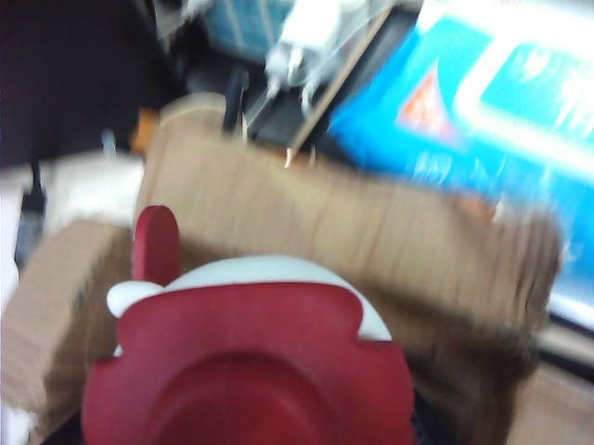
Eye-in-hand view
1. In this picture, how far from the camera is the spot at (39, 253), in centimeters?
23.8 centimeters
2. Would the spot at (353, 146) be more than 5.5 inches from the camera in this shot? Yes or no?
yes
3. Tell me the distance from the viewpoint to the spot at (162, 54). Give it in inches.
11.5 inches
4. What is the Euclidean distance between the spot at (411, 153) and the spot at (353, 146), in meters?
0.030 meters
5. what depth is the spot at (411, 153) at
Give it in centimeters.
20.4 centimeters
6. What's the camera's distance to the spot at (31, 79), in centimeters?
29.7 centimeters
